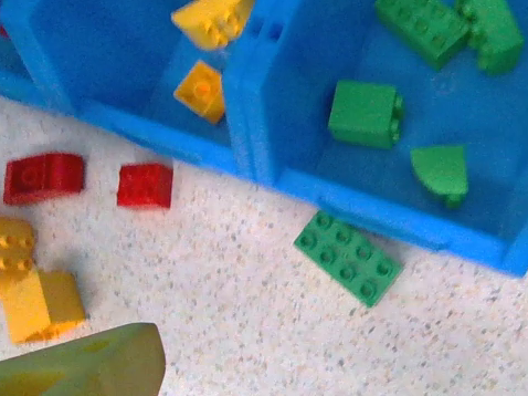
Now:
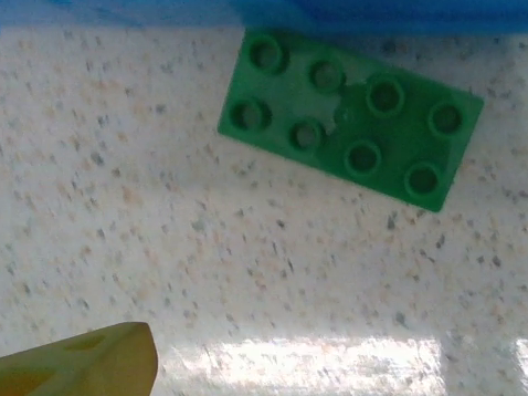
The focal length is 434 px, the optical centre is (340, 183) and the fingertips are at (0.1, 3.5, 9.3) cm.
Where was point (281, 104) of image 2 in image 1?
[321, 241]
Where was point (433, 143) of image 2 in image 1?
[375, 277]
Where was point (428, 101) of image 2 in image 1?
[378, 260]
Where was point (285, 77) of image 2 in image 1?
[327, 231]
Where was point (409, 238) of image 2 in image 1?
[358, 322]
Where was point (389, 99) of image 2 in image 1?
[363, 253]
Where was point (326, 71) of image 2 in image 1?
[343, 235]
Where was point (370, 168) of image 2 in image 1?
[347, 278]
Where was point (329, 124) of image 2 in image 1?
[337, 255]
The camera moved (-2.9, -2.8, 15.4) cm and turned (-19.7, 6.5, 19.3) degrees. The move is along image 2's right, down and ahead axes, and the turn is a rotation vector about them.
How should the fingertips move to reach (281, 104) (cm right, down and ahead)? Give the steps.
In image 1: (321, 241)
Lens distortion: small, but the shift is too small to rely on once the turn is undone
Depth by eye ≈ 11.3 cm
Right of the camera = (x − centre x) × depth / focal length = (281 − 340) × 11.3 / 434 = -1.5 cm
Down from the camera = (y − centre y) × depth / focal length = (104 − 183) × 11.3 / 434 = -2.1 cm
From the fingertips = (right, down, depth) − fingertips = (-1.5, -2.1, 11.3) − (0.1, 3.5, 9.3) = (-1.6, -5.6, 2.0) cm
Between the fingers? no
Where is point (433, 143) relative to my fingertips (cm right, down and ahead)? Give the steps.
In image 1: (375, 277)
Lens distortion: small
Corrected for the turn = (375, 277) rotated by (19.7, -6.5, -19.3) degrees = (330, 120)
Disparity in x = 330 − 433 = -103 px
Pixels from centre = 330 − 340 = -10 px
Depth = (focal length × move right − pixels from centre × move ahead) / disparity = (434 × (-2.9) − (-10) × 15.4) / (-103) = (-1258.6 − (-154)) / (-103) = -1104.6 / (-103) = 10.7 cm
Right of the camera = (x − centre x) × depth / focal length = (433 − 340) × 10.7 / 434 = 2.3 cm
Down from the camera = (y − centre y) × depth / focal length = (143 − 183) × 10.7 / 434 = -1.0 cm
From the fingertips = (right, down, depth) − fingertips = (2.3, -1.0, 10.7) − (0.1, 3.5, 9.3) = (2.2, -4.5, 1.4) cm
Between the fingers? no
